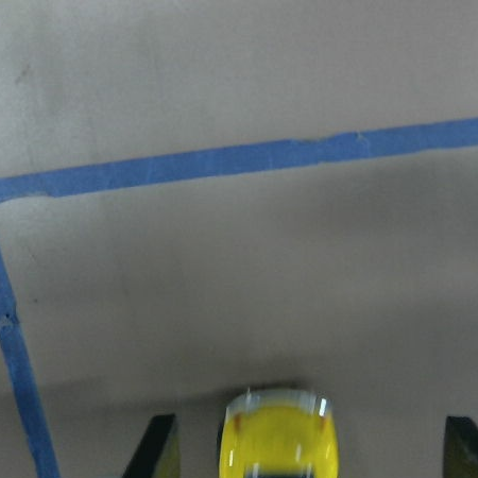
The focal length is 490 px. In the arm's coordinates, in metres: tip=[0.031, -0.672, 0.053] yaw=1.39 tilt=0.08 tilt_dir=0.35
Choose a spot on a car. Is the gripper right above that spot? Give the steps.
Car: at (279, 455)
Where the gripper would land: (293, 367)
Error right in the image ≈ -0.009 m
Error up in the image ≈ -0.018 m
Image right, in the arm's axes = (cos(yaw), sin(yaw)) = (cos(1.39), sin(1.39)) = (0.180, 0.984)
Image up, in the arm's axes = (-sin(yaw), cos(yaw)) = (-0.984, 0.180)
Move = error right × image right + error up × image up = -0.009 × (0.180, 0.984) + (-0.018) × (-0.984, 0.180) = (0.016, -0.012) m
Goal = tip + move = (0.031, -0.672) + (0.016, -0.012) = (0.047, -0.684) m
Distance to move = √(0.016² + (-0.012)²) = 0.02000 m
Lined up (within 0.02 m)? 0.02000 ≥ 0.02, so no
